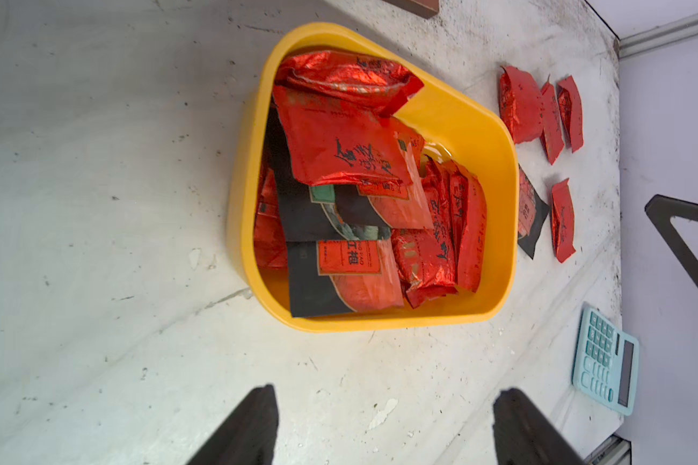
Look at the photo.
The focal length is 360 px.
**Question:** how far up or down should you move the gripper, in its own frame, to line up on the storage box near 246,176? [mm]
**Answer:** It's 20 mm up.

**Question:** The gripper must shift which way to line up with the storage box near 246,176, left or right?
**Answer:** Left!

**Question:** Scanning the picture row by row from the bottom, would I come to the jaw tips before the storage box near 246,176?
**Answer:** Yes.

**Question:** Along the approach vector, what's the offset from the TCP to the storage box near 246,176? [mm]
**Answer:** The storage box near 246,176 is 98 mm ahead.

